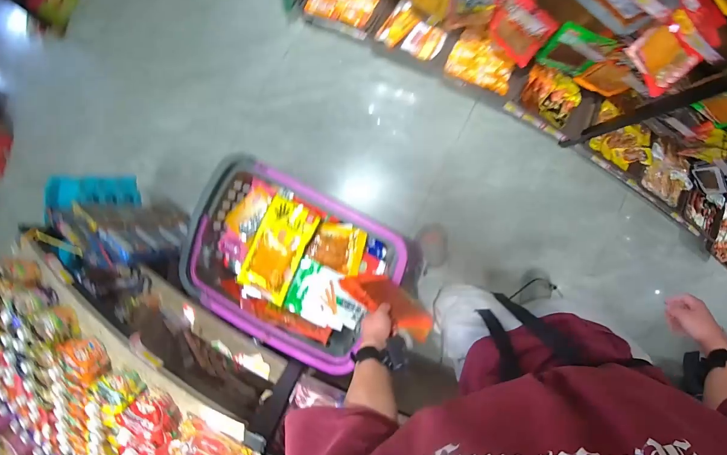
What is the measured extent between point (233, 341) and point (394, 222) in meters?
0.725

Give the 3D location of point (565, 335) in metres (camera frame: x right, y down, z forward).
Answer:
(0.304, 0.174, 0.495)

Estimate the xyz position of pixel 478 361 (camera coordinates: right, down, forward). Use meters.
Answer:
(0.175, 0.216, 0.543)

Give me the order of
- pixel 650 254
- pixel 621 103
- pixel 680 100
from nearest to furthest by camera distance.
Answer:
pixel 680 100
pixel 621 103
pixel 650 254

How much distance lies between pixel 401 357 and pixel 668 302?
510 mm

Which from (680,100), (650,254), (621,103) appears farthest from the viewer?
(650,254)

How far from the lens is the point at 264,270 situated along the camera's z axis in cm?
105.6

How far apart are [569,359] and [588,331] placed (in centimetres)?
7.9

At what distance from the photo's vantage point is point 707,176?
0.900 m

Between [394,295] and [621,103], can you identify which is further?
[621,103]

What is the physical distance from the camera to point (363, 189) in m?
1.376

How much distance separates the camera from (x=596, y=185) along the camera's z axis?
126.5 cm

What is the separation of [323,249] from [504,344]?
66.5 centimetres

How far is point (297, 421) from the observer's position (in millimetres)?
437

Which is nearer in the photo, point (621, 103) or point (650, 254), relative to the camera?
point (621, 103)

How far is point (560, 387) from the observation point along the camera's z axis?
1.067ft

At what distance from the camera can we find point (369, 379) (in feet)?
1.748

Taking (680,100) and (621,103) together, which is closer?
(680,100)

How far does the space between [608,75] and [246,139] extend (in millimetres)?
1326

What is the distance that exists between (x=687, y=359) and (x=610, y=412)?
334 millimetres

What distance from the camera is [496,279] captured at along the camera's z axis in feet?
4.273

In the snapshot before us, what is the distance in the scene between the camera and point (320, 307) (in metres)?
1.058

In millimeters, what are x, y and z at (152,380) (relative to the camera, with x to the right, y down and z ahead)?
(-418, 287, 582)
